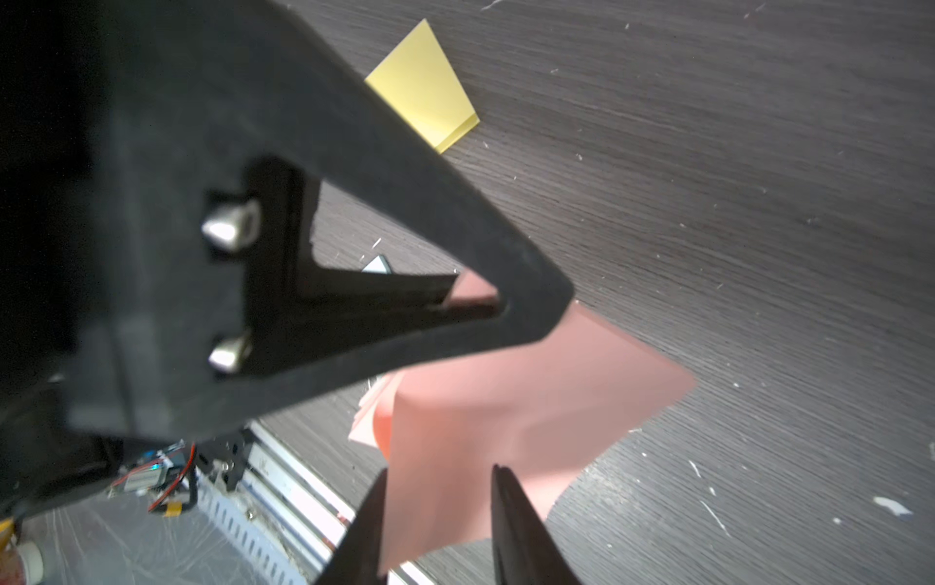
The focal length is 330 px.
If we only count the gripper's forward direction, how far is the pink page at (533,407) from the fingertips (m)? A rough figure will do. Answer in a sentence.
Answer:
Depth-wise, along the approach, the pink page at (533,407) lies in front of the fingers by 0.01 m.
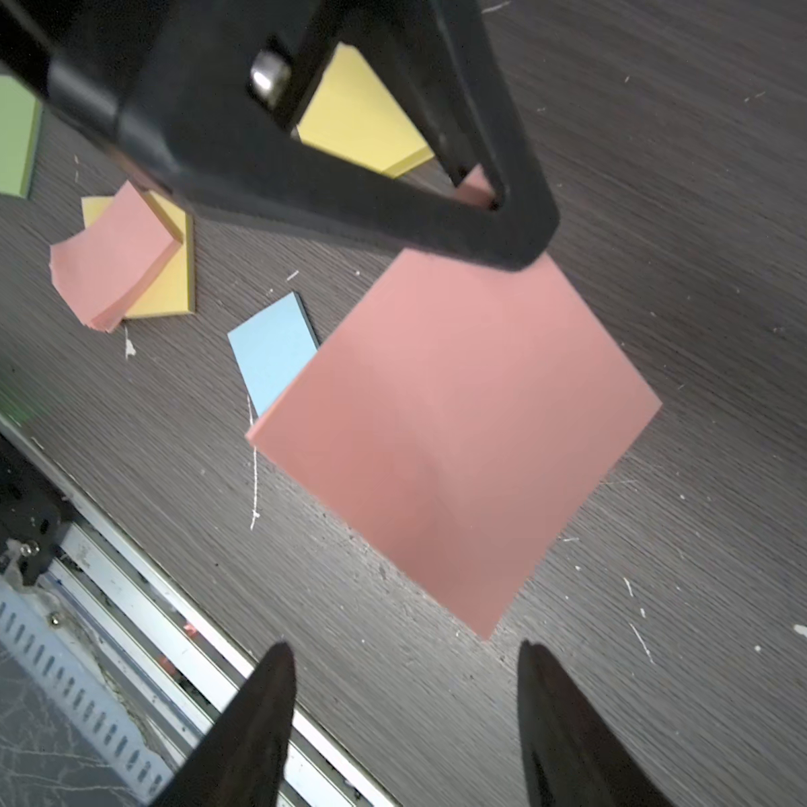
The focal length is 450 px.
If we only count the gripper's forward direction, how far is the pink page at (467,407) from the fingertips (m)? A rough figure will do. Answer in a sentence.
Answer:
Depth-wise, along the approach, the pink page at (467,407) lies in front of the fingers by 0.03 m.
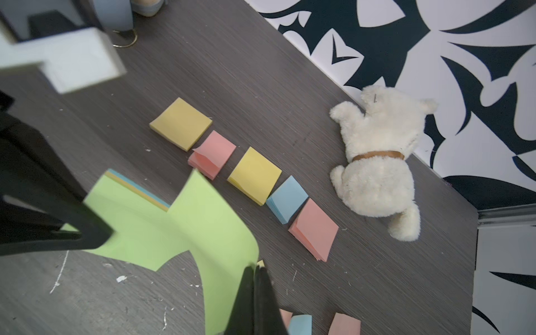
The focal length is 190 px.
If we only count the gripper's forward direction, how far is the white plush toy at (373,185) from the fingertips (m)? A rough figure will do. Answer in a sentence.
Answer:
Depth-wise, along the approach, the white plush toy at (373,185) lies in front of the fingers by 0.22 m.
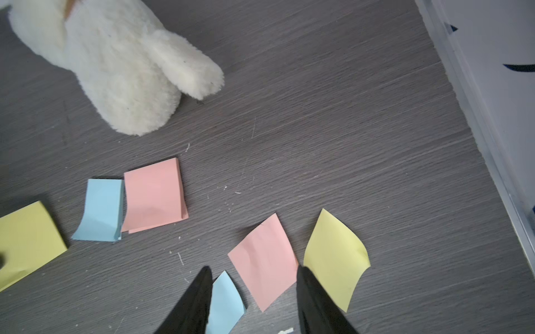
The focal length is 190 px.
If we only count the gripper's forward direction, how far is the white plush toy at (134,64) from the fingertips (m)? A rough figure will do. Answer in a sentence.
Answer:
Depth-wise, along the approach, the white plush toy at (134,64) lies in front of the fingers by 0.12 m.
